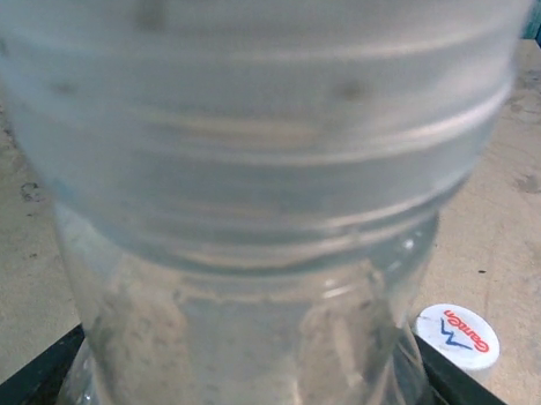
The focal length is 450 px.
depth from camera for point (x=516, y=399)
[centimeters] 17.7 centimeters
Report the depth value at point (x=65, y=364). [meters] 0.074 meters
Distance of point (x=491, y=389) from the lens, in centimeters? 18.0 centimeters
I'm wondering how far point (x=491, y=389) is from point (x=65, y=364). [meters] 0.165 meters
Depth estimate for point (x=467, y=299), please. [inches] 8.5 inches
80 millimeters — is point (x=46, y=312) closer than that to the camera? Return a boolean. false
